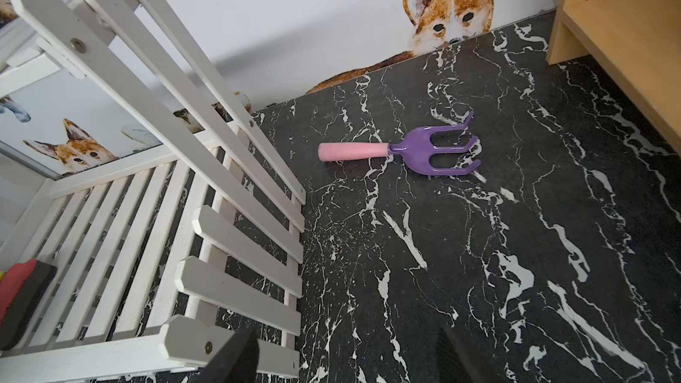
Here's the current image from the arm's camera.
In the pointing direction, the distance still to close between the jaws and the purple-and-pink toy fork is 28.7 centimetres.
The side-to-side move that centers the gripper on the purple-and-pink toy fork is 8.5 centimetres to the right.
